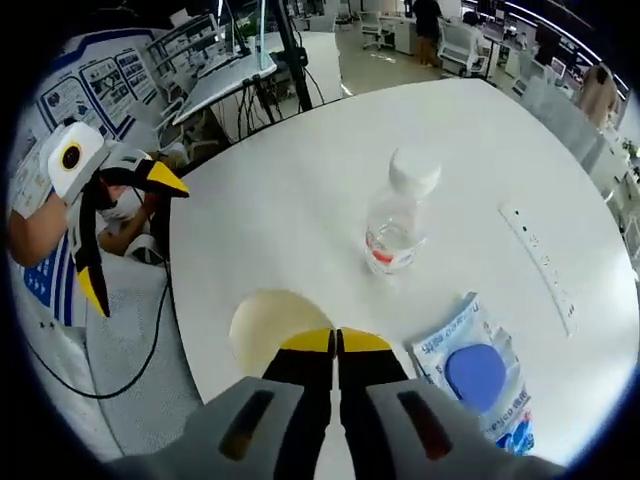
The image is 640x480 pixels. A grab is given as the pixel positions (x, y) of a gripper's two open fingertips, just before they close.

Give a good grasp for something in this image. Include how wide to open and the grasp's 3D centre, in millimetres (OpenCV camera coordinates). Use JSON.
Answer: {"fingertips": [[370, 189], [443, 209]], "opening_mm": 54, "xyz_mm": [53, -24, 138]}

